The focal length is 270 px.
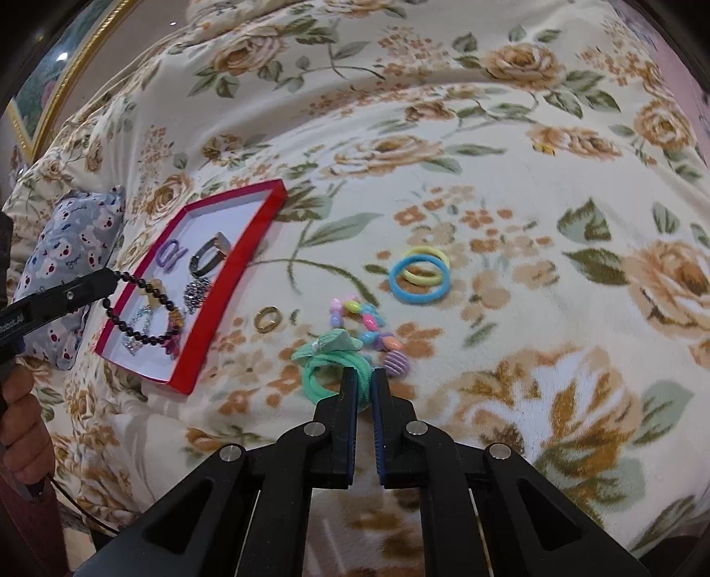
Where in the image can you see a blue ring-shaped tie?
(420, 273)

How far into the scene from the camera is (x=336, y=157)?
1.137 feet

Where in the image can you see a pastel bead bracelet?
[369,323]

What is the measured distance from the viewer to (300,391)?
0.148m

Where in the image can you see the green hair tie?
(331,369)

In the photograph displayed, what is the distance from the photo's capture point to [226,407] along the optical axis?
6.36 inches

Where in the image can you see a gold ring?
(267, 319)

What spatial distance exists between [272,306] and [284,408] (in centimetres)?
9.6

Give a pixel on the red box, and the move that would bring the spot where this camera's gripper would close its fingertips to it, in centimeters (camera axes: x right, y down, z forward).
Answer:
[231,266], offset (-12.8, -7.3, 11.6)

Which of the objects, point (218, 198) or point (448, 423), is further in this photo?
point (218, 198)

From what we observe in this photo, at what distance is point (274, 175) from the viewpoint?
0.388 m

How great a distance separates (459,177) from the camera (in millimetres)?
241

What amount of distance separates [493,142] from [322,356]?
323 mm

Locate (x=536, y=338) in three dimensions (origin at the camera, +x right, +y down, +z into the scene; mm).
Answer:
(97, 19, 128)

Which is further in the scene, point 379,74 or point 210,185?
point 210,185

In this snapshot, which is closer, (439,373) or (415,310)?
(439,373)

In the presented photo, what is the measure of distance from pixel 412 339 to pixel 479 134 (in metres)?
0.309

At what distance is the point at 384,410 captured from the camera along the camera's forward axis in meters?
0.090

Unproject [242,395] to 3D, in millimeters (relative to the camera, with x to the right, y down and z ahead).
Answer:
(-78, 61, 163)

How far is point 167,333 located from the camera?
0.736 ft

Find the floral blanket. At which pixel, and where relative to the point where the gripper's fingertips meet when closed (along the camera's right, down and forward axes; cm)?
(510,200), offset (13.2, -12.8, 7.3)

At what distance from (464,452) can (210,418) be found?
0.174 metres

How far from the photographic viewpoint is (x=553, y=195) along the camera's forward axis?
190 mm
